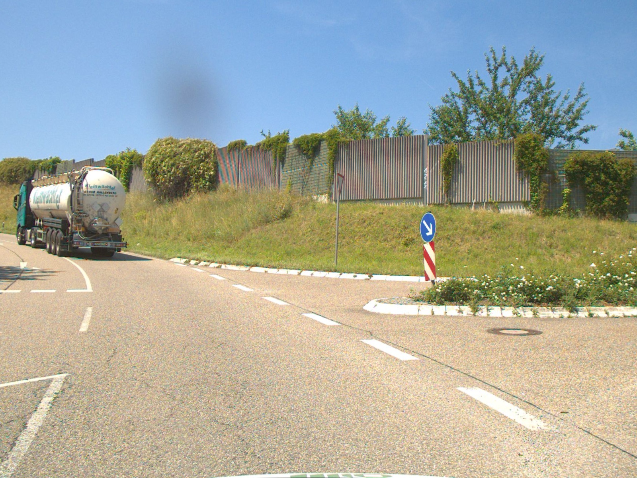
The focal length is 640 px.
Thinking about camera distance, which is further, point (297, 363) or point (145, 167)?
point (145, 167)

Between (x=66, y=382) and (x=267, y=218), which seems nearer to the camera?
(x=66, y=382)

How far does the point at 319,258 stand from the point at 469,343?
16.8 m

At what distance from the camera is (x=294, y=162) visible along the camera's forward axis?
119ft

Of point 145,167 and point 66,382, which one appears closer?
point 66,382

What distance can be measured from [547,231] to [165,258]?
16.0 metres

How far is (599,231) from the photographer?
26092 mm

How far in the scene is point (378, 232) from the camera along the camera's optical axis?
27.4 metres

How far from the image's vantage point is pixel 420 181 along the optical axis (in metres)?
30.8

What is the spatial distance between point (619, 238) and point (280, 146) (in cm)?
1879

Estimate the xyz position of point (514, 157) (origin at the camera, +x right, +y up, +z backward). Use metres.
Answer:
(8.69, 3.47, -28.71)

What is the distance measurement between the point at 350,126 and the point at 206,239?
12287 millimetres

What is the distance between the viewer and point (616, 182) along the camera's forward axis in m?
27.9

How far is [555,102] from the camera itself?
32.9m

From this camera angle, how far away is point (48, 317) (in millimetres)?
10983

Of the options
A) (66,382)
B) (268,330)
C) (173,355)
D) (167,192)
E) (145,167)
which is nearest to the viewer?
(66,382)

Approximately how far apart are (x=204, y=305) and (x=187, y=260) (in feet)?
46.2

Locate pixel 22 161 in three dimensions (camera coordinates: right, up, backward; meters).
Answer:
(-36.54, 9.08, -78.56)

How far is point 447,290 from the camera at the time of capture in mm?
12609

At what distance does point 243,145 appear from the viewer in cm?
4105

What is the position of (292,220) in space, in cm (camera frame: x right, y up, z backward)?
(-126, 83, -3107)

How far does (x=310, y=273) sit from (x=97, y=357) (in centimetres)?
1289

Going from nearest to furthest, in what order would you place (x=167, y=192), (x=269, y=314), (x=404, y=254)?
(x=269, y=314) → (x=404, y=254) → (x=167, y=192)
